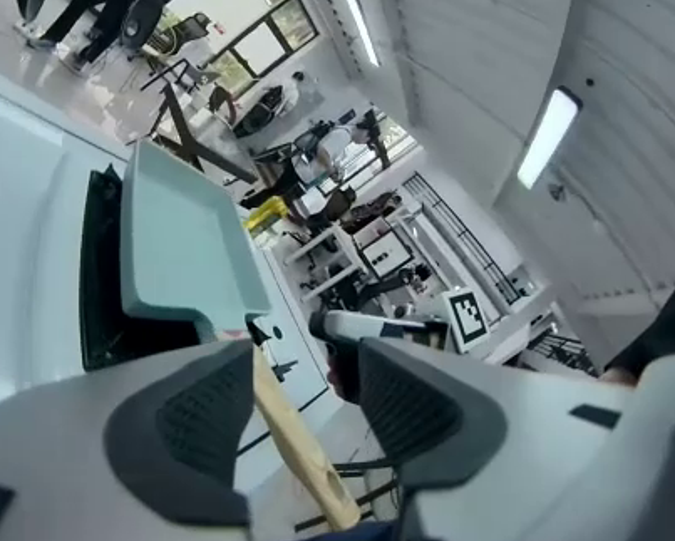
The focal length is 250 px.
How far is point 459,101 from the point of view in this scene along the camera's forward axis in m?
2.489

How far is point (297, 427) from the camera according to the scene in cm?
16.0

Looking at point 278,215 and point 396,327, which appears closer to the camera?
point 396,327

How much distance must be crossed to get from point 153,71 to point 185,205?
3.687 metres

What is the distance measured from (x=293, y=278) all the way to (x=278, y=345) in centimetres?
255.6

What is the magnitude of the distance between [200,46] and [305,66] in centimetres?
198.8

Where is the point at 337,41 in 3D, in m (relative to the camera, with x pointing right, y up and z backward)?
(0.122, 4.030, -3.369)

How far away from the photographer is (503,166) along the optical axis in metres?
2.711

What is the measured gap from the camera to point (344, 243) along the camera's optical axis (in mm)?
2669

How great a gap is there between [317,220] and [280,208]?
111.11 inches

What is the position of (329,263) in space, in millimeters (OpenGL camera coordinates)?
(-110, 86, -3392)

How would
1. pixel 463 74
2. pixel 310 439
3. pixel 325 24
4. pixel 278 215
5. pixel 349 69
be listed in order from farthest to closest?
pixel 349 69 → pixel 325 24 → pixel 463 74 → pixel 278 215 → pixel 310 439

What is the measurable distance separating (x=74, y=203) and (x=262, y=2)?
4633 millimetres

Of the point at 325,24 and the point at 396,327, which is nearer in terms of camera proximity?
the point at 396,327

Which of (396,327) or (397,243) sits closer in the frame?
(396,327)

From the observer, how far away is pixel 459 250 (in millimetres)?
3403

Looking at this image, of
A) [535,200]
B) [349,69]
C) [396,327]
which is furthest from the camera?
[349,69]

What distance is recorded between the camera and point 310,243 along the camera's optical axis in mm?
2751

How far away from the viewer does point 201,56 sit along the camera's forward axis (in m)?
2.293

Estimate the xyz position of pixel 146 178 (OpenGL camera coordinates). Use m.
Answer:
(-0.213, 0.096, -0.221)

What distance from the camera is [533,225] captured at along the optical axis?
9.769 ft

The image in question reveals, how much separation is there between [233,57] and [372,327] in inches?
189.90

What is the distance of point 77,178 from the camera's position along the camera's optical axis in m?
0.231
